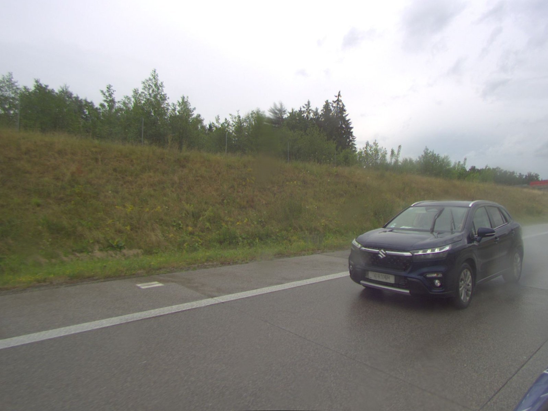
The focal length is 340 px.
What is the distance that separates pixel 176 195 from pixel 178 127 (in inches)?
284

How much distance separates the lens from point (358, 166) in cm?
2844

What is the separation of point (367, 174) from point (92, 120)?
19.6m

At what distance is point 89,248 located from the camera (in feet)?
33.3

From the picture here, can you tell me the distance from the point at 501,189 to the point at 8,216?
5293cm

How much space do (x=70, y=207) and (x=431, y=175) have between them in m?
34.6

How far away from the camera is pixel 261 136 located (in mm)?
22908

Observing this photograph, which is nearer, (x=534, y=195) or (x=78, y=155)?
(x=78, y=155)

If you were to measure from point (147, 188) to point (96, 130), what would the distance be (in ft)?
22.7

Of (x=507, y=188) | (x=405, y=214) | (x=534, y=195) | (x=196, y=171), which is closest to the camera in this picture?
(x=405, y=214)

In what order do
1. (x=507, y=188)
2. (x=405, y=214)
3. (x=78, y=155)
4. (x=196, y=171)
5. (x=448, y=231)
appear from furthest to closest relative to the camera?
(x=507, y=188), (x=196, y=171), (x=78, y=155), (x=405, y=214), (x=448, y=231)

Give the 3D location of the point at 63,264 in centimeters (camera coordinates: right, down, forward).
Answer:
(-511, 138, 839)

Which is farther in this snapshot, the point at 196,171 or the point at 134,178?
the point at 196,171

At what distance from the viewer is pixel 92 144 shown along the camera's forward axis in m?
15.3

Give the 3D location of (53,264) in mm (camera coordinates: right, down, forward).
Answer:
(-5388, 1379, 8437)

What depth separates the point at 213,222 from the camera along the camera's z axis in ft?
45.4

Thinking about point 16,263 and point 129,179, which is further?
point 129,179

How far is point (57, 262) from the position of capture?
8946 millimetres

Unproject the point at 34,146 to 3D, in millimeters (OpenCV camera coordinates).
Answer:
(-9369, -2219, 13477)

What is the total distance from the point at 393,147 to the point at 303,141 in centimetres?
1511

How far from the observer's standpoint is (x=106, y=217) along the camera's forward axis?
11.6 m

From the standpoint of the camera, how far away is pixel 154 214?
12.6 meters

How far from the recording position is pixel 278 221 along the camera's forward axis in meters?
15.9
